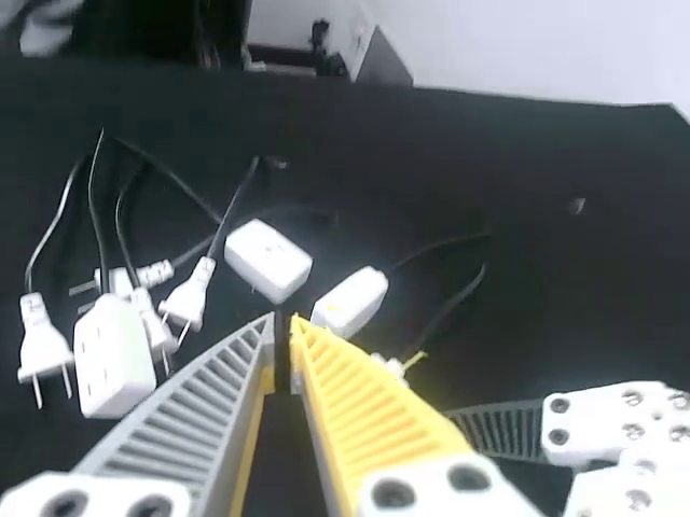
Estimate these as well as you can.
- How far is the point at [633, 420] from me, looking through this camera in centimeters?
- 12.3 centimetres
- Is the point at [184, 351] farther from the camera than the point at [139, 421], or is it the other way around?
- the point at [184, 351]
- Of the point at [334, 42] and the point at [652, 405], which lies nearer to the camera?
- the point at [652, 405]
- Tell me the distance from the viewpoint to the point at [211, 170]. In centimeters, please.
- 34.2 centimetres
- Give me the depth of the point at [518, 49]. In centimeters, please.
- 78.9 centimetres
